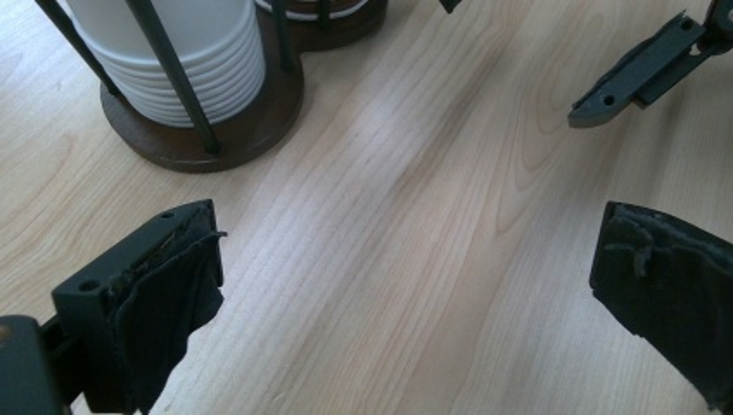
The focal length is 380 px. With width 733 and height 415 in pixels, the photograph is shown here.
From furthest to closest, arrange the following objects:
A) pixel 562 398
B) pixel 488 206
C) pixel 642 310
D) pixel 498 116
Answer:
pixel 498 116 → pixel 488 206 → pixel 562 398 → pixel 642 310

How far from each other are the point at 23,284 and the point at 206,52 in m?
0.133

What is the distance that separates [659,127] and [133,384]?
0.979 ft

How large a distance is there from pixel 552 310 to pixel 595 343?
2.5 centimetres

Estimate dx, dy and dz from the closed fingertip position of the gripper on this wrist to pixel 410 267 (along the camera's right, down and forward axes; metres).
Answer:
(0.012, 0.022, 0.075)

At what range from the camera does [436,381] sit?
0.554 ft

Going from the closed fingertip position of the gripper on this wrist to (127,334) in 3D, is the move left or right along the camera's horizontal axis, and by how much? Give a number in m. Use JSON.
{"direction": "left", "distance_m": 0.048}

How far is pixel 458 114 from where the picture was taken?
0.746 feet

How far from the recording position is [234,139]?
193 mm

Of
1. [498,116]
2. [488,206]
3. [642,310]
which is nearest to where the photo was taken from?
[642,310]

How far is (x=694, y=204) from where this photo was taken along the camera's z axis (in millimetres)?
219

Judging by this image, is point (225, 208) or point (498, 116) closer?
point (225, 208)

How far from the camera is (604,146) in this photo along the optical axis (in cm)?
22.9

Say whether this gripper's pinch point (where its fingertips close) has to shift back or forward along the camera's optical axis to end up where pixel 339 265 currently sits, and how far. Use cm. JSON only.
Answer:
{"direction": "forward", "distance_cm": 7.2}

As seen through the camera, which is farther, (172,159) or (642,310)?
(172,159)

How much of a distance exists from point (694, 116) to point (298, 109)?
0.839ft

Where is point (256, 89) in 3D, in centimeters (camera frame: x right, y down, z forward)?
(-5.9, -6.3, 20.0)

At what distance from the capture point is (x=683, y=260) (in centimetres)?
6.6

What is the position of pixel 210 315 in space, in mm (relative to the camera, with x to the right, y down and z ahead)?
(-36, 25, 87)

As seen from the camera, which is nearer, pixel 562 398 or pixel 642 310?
pixel 642 310

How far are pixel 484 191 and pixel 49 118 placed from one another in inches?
9.46

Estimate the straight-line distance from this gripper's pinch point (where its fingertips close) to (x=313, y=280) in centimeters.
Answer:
8.1

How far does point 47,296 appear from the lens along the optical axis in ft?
0.547

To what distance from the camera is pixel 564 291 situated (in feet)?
0.625

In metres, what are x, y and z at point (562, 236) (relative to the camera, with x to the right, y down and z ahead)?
(0.106, 0.015, 0.203)

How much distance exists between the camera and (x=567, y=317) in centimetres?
18.6

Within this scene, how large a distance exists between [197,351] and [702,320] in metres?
0.171
